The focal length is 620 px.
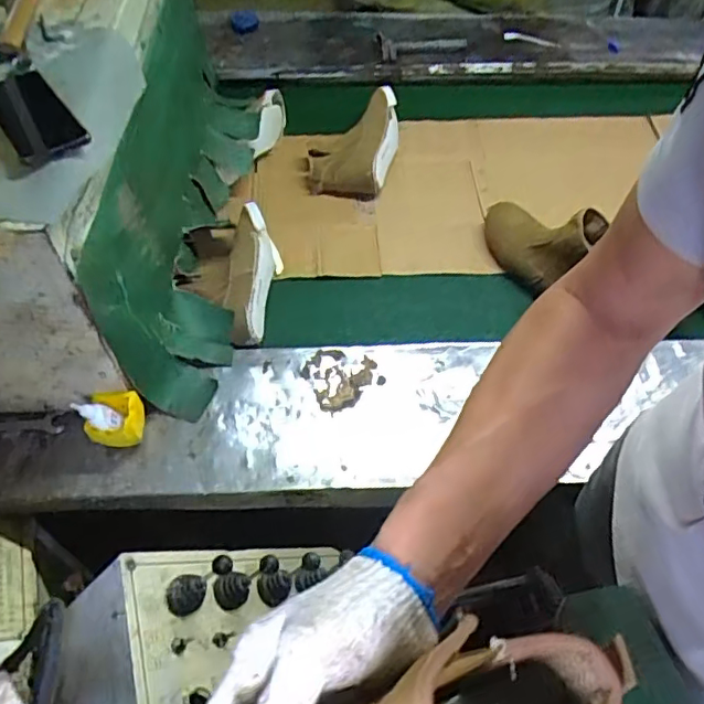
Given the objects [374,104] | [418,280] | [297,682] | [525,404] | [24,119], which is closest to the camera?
[297,682]

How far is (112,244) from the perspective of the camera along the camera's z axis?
73.5cm

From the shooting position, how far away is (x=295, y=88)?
1298 millimetres

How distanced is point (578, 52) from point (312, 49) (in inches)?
24.09

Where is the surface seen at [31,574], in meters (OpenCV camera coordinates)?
(-0.418, 0.290, 0.811)

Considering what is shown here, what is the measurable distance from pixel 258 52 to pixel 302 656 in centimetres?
137.8

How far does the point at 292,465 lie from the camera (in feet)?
2.735

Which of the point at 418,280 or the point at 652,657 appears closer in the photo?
the point at 652,657

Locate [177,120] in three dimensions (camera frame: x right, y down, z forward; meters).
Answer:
(-0.293, -0.387, 1.039)

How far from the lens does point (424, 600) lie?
35.1 centimetres

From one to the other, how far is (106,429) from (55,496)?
0.106 m

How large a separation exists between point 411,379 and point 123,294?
16.18 inches

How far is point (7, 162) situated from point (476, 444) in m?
0.567

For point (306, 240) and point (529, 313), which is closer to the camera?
point (529, 313)

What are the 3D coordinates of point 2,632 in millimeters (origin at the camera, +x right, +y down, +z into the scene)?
(-422, 339, 750)

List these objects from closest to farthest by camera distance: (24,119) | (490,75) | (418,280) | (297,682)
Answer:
(297,682)
(24,119)
(418,280)
(490,75)

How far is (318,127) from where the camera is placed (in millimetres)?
1312

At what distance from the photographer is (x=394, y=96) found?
4.088 ft

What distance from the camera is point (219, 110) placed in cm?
116.8

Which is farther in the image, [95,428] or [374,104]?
[374,104]

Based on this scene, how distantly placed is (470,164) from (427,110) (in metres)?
0.159

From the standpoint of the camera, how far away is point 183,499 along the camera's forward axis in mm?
815

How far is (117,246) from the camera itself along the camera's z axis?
2.471 ft
